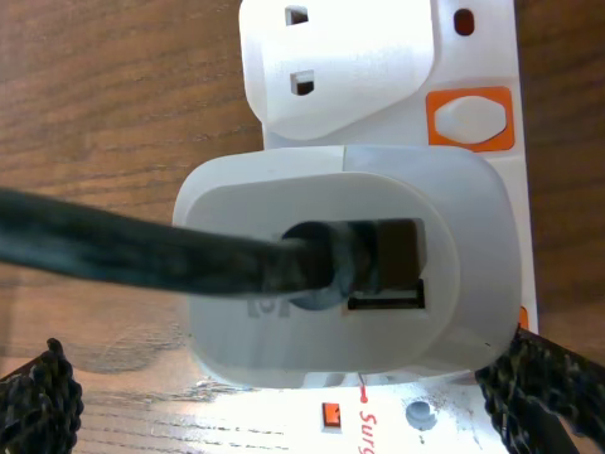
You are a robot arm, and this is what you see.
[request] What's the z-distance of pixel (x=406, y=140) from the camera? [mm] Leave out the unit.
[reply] 103
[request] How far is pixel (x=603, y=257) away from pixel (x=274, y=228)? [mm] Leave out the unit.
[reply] 98
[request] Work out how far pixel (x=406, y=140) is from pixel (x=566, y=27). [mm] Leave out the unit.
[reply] 60
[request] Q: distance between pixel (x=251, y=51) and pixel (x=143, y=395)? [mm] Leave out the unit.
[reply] 129
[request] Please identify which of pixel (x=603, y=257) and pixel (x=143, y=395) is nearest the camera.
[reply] pixel (x=603, y=257)
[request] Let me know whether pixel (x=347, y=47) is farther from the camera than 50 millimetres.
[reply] yes
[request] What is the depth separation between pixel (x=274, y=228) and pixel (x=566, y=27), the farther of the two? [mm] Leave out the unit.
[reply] 42
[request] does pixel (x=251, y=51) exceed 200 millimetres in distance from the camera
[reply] no
